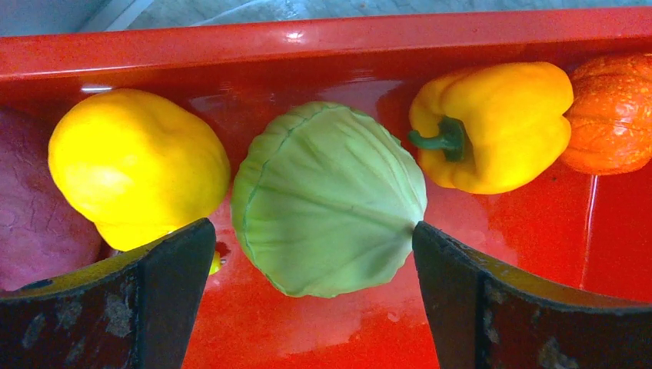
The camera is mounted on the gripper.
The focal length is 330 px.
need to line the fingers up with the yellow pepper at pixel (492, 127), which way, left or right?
Right, that's it.

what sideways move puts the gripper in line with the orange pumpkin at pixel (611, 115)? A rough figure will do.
I'd say 17 centimeters to the right.

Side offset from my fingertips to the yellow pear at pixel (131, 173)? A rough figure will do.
Close to 7 centimeters to the left.

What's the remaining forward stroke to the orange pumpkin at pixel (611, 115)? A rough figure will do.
7 centimeters or so.

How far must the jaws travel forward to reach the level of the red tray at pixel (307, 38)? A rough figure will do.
Looks like 4 centimeters.

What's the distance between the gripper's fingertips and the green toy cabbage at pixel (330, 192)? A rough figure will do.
2 centimeters away.

